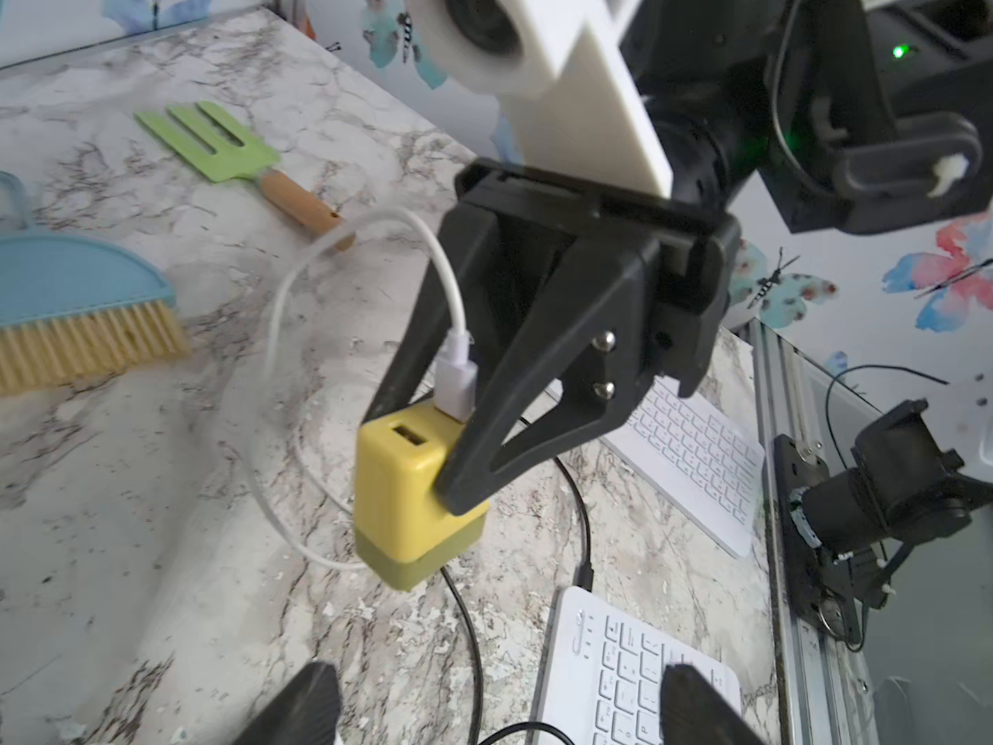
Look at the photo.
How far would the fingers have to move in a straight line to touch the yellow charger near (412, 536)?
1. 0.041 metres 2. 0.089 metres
1
